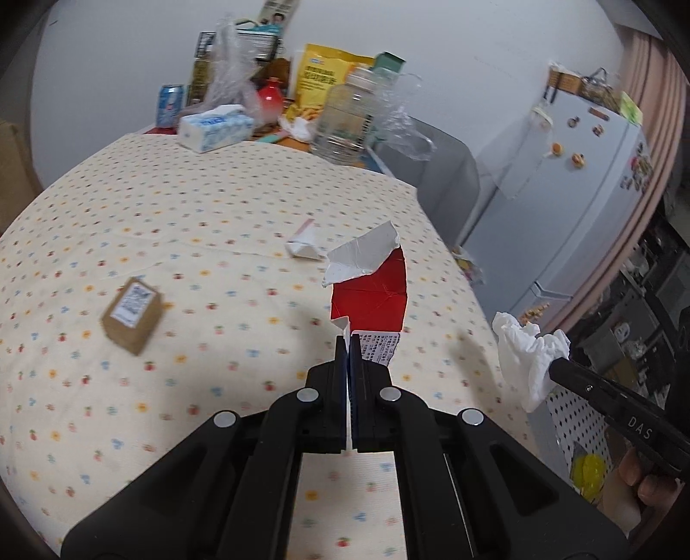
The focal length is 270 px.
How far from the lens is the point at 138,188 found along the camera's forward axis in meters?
0.271

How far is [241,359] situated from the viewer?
0.175 metres

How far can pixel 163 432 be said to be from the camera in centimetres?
11.4

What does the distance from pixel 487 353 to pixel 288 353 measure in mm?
221

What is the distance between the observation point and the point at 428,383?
21.3 centimetres

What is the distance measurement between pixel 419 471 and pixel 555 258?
45.24 inches

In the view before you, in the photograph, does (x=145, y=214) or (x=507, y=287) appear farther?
(x=507, y=287)

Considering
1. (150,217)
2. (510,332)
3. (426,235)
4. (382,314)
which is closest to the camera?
(382,314)

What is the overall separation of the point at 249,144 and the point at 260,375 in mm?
480

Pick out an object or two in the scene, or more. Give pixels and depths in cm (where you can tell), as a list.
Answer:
- can (170, 104): 42.4 cm
- small folded white wrapper (304, 246): 28.9 cm
- clear jar (345, 116)
- small brown box (133, 315): 13.5 cm
- tissue pack (216, 127): 38.8 cm
- flowered tablecloth (173, 224): 24.7 cm

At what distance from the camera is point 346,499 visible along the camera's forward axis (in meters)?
0.123

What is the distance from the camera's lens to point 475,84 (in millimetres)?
797

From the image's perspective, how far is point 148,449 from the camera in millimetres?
101

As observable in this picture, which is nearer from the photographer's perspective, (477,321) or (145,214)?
(145,214)

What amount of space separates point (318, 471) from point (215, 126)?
516 millimetres

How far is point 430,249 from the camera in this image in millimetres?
399

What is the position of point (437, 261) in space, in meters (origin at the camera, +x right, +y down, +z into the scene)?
(0.138, -0.022, 0.377)

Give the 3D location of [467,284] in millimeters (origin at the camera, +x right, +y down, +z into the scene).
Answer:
(181, 11, 363)
